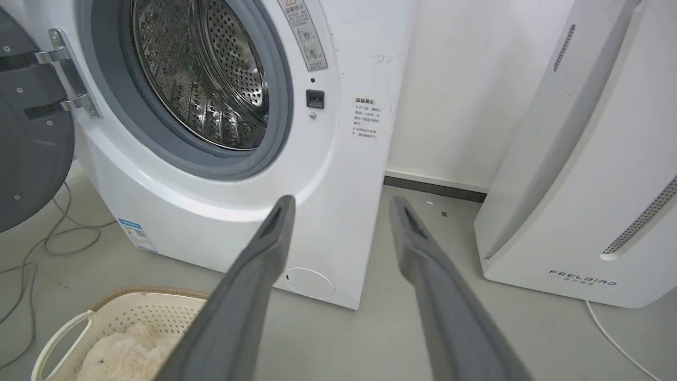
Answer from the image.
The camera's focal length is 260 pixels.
[request] Please report the distance between the lens and the fluffy cream plush toy at (x=127, y=354). In cm, please. No need to be exact.
[reply] 41 centimeters.
[request] Please verify whether the lens is less than 140 centimeters from the spot at pixel (x=489, y=302).
[reply] Yep.
[request] Find the real distance, not the image one, between the spot at pixel (x=400, y=330) and the fluffy cream plush toy at (x=127, y=354). In cm, please. No need to be exact.
[reply] 52 centimeters.
[request] quick q: the spot at pixel (x=381, y=251) under 36 centimeters from the cam?
[reply] Nope.
[request] Is the basket at (x=154, y=309) less than 70 centimeters out from the lens?
[reply] Yep.
[request] What's the distance to the spot at pixel (x=333, y=255) from the camera position? In cm, please. No need to be exact.
[reply] 48 centimeters.
